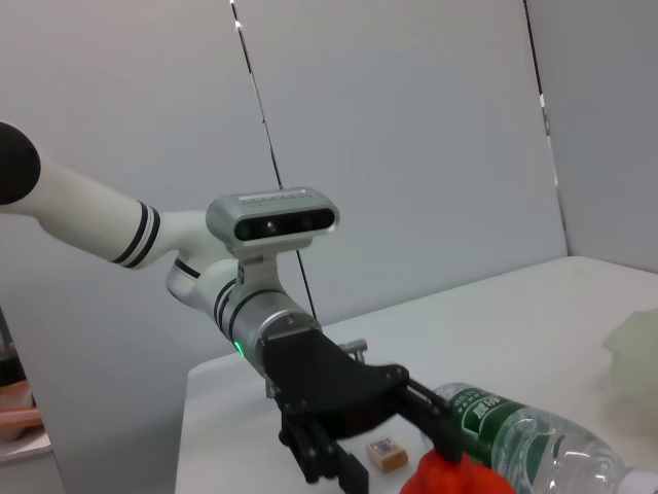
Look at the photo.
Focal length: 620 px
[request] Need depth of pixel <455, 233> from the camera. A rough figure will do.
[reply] 0.92 metres.
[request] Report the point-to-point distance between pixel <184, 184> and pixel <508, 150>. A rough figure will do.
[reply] 0.46 metres.
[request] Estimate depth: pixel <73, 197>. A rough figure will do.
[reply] 0.51 metres.
